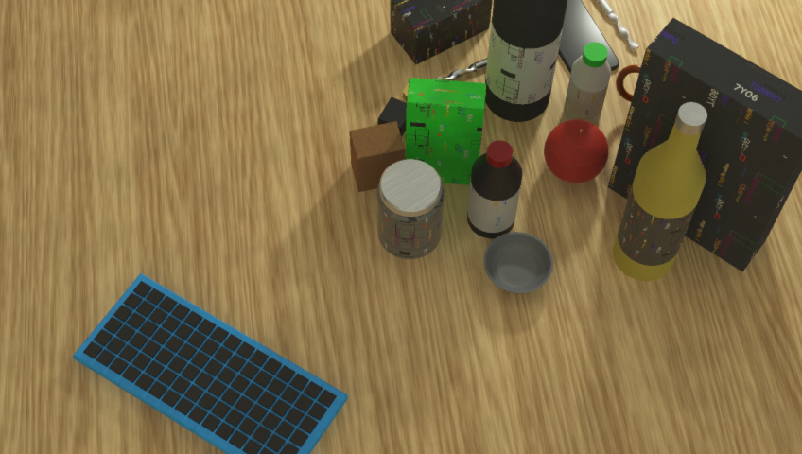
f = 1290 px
At what distance from the camera does the box at (731, 139) appear? In meters, please. Roughly is fine. Number only. 1.4
From where this photo was taken, how far away is the bowl at (518, 262)? In meters, please. Roughly is fine. Number only. 1.6
distance camera the bottle at (494, 191)
In meters, please. Roughly is fine. Number only. 1.5
What distance is point (784, 185) from the camera at? In meters, please. Roughly is fine. Number only. 1.4
Give me the depth of point (134, 247). In meters, please. Roughly is fine. Number only. 1.6
